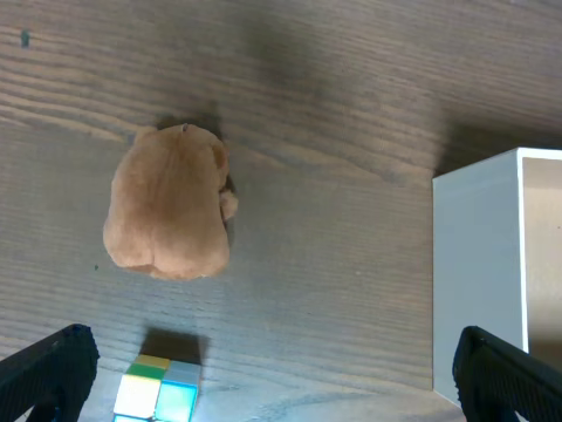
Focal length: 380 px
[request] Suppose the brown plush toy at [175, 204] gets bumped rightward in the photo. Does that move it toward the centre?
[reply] yes
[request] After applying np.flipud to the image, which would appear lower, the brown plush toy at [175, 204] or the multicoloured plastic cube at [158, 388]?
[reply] the brown plush toy
